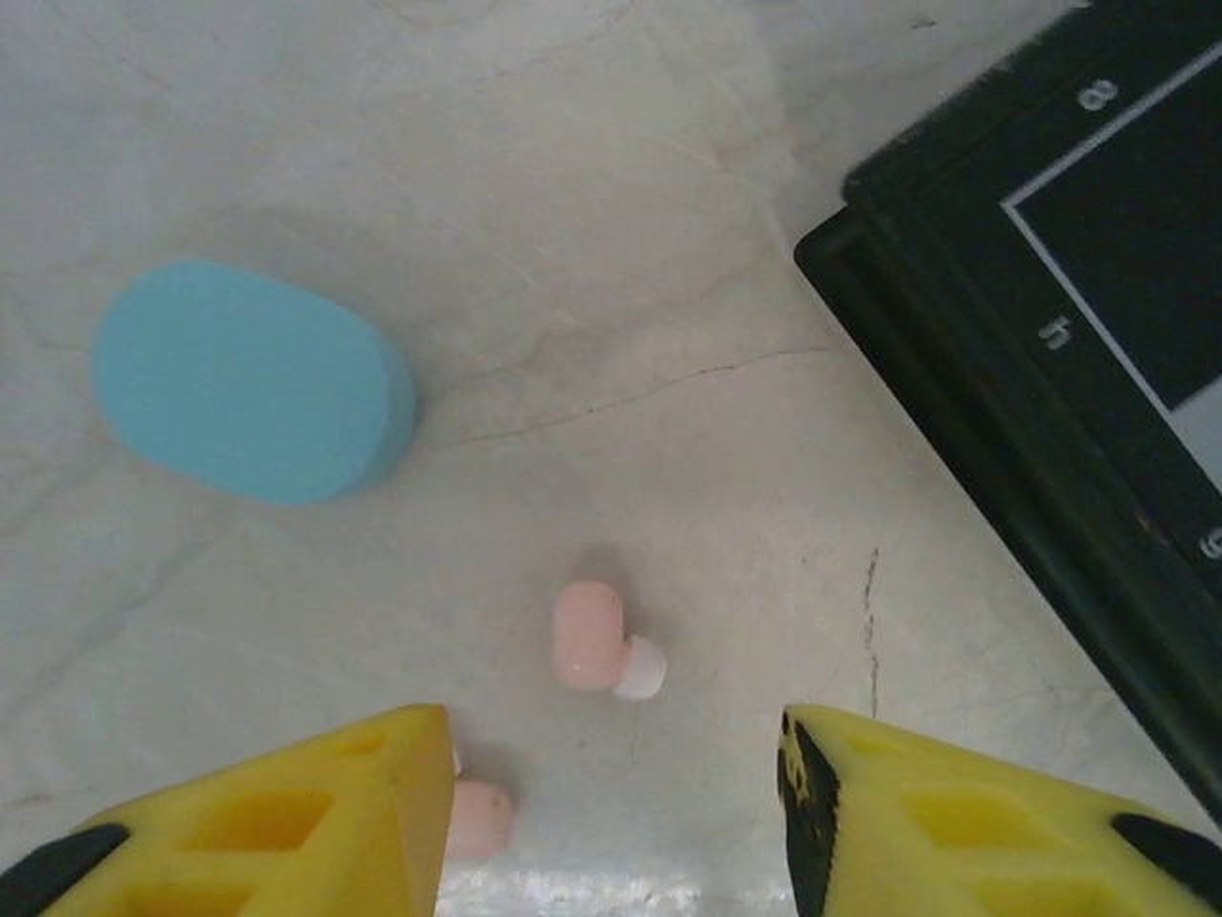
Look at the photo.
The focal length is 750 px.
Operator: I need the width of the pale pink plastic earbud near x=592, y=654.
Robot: Roughly 19 millimeters.
